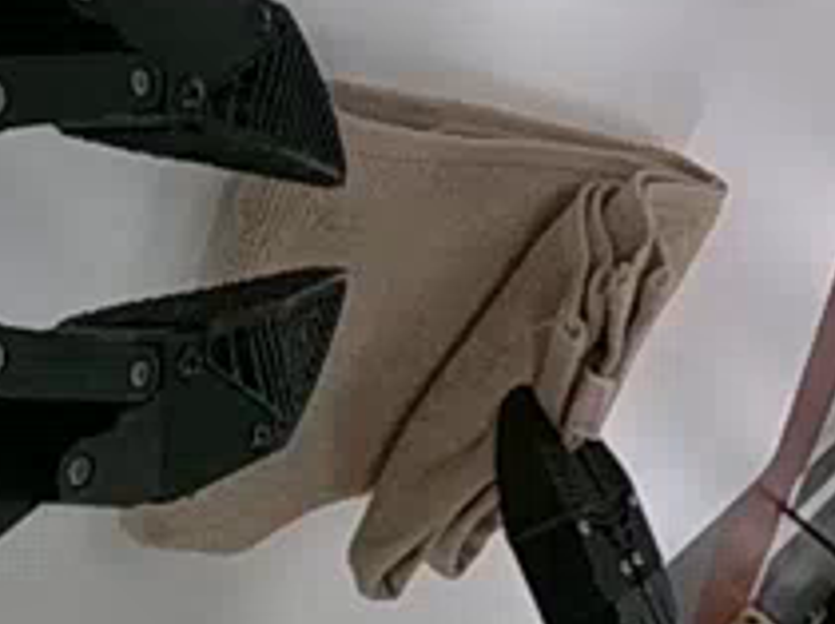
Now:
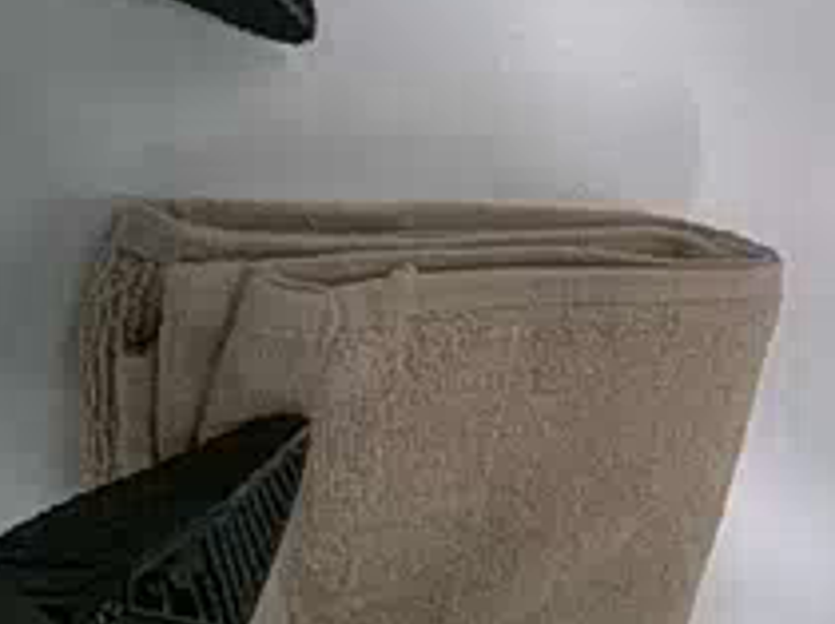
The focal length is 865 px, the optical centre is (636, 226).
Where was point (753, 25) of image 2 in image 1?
[731, 61]
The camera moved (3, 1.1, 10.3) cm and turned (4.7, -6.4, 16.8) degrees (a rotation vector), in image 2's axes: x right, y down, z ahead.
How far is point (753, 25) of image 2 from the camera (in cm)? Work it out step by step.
Same point in image 1: (731, 61)
Lens distortion: small
Corrected for the turn = (731, 61) rotated by (-4.7, 6.4, -16.8) degrees = (785, 96)
Shift in y = 96 - 25 = 71 px
Pixels from centre = 96 - 226 = -130 px
Depth = (focal length × move down - pixels from centre × move ahead) / shift = (865 × 1.1 - (-130) × 10.3) / 71 = (951.5 - (-1339)) / 71 = 2290.5 / 71 = 32.3 cm
